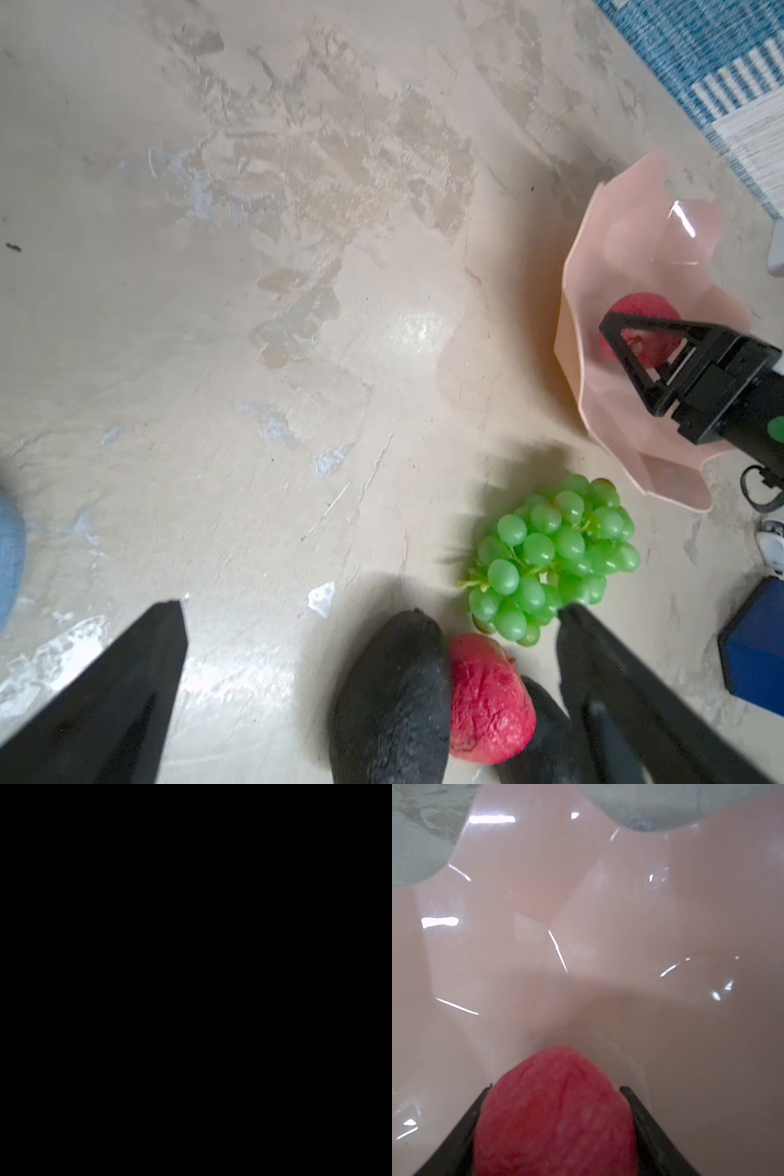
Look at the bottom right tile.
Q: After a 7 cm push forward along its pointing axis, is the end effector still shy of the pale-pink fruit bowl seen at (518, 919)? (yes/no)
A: no
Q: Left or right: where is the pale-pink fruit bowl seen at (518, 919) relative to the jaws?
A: left
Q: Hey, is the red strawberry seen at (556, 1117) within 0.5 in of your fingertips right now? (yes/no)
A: no
